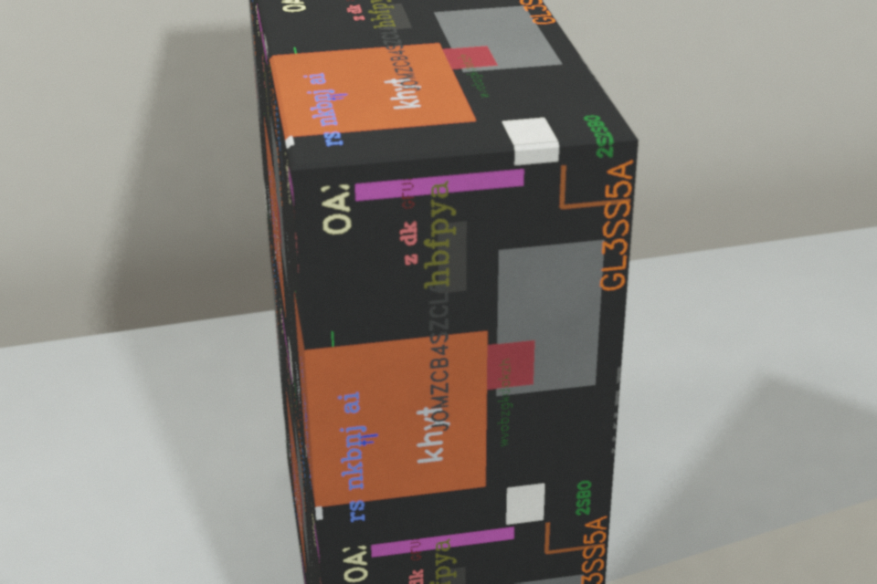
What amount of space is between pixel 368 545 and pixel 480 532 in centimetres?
2.6

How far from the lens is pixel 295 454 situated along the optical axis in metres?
0.406

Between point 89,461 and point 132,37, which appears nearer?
point 89,461

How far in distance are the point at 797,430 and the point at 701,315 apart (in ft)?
0.270

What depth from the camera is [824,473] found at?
0.497 metres

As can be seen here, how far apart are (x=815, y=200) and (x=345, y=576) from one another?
16.97 inches

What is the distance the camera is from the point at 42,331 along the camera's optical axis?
61.5 cm

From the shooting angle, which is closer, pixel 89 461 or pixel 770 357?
pixel 89 461

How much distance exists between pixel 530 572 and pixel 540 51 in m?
0.121

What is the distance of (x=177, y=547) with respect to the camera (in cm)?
46.7

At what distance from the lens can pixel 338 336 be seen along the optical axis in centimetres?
28.5

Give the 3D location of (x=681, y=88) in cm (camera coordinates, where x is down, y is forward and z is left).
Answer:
(-9.2, 63.1, -11.0)

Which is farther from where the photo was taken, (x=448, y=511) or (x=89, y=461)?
(x=89, y=461)

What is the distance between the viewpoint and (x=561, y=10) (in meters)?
0.596

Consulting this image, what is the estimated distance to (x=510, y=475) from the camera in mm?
312

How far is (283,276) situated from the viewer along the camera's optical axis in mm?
357

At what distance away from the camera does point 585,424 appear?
0.308 m

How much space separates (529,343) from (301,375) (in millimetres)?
54

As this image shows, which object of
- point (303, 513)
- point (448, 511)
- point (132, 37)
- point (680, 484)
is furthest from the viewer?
point (132, 37)

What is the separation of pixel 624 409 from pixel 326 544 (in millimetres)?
238

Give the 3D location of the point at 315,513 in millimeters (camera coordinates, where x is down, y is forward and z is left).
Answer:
(49, 310, 27)

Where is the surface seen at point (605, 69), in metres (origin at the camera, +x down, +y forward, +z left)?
(-0.098, 0.616, -0.074)

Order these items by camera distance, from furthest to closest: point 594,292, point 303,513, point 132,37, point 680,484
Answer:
point 132,37
point 680,484
point 303,513
point 594,292
